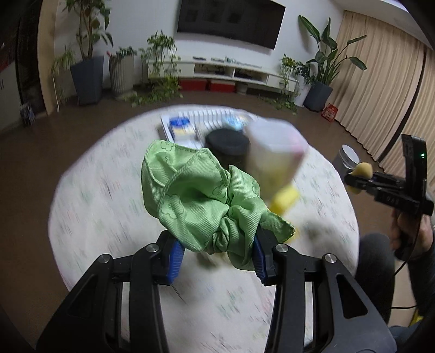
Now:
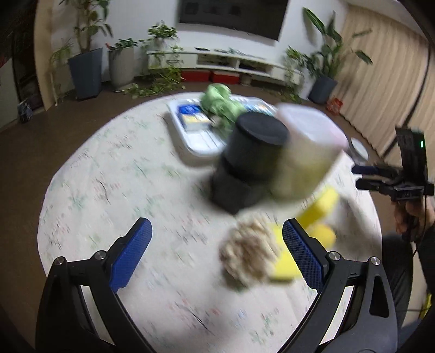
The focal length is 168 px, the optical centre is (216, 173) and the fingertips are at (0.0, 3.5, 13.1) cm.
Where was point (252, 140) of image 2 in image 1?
[216, 151]
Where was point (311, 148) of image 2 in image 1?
[272, 155]
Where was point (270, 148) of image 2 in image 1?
[232, 156]
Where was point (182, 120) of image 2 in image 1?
[171, 131]
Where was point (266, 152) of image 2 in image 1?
[229, 160]
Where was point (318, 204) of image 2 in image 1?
[276, 202]
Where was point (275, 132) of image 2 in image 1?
[237, 144]
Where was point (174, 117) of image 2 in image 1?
[166, 128]
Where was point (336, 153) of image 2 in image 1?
[297, 159]
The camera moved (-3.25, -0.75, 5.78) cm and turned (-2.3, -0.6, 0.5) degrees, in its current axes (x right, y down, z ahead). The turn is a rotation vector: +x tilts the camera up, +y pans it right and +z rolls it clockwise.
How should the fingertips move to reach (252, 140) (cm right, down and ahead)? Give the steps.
Match in image 1: (216, 151)
Lens distortion: small
Corrected for the turn = (216, 151) rotated by (2.3, 0.6, -0.5) degrees = (218, 144)
Disparity in x = 218 - 252 = -34 px
Pixels from centre = 218 - 216 = 2 px
Depth = (focal length · move right - pixels from centre · move ahead) / disparity = (168 · (-3.25) - 2 · 5.78) / (-34) = (-546 - 11.56) / (-34) = -557.56 / (-34) = 16.4 cm
Right of the camera ≈ 3.7 cm
Down from the camera ≈ -3.3 cm
From the fingertips = (right, down, depth) - fingertips = (3.7, -3.3, 16.4) - (0.0, 3.5, 13.1) = (3.7, -6.8, 3.3) cm
If I closed now, would that point be between the fingertips? no
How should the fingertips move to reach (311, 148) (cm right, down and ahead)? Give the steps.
Match in image 1: (272, 155)
Lens distortion: too large to triangulate
Estimated depth ≈ 17.5 cm
Right of the camera ≈ 11.3 cm
Down from the camera ≈ -3.0 cm
From the fingertips = (right, down, depth) - fingertips = (11.3, -3.0, 17.5) - (0.0, 3.5, 13.1) = (11.3, -6.5, 4.4) cm
If I closed now, would that point be between the fingertips? no
